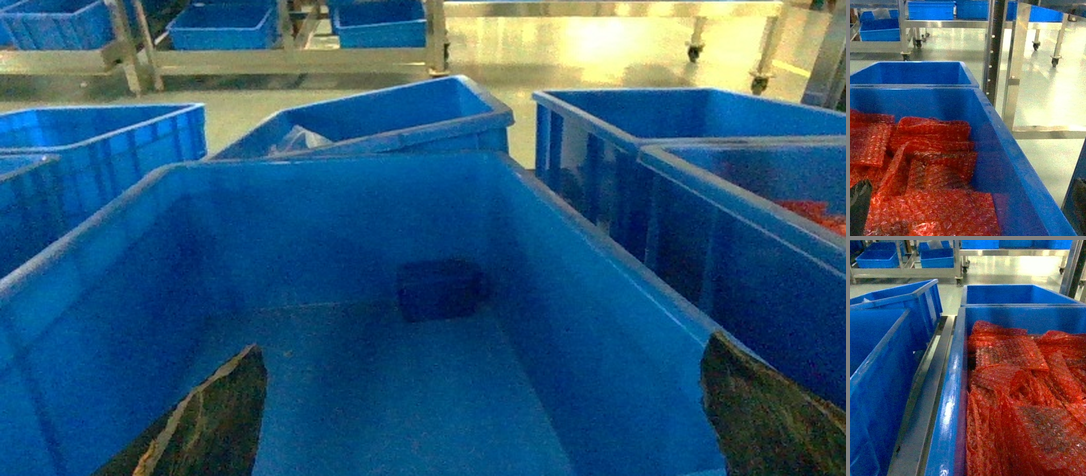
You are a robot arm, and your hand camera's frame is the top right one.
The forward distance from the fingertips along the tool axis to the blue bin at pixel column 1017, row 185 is 8.1 cm.
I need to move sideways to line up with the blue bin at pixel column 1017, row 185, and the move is 4.7 cm to the right.
